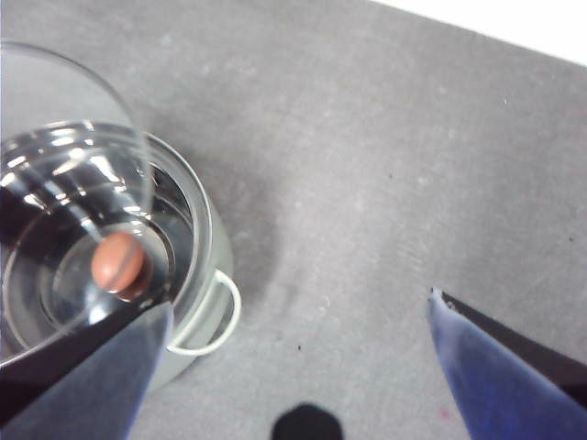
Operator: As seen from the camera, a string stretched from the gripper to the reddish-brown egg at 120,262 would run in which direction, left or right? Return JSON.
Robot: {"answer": "left"}
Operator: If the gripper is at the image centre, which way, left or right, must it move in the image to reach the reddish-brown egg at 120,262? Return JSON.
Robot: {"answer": "left"}
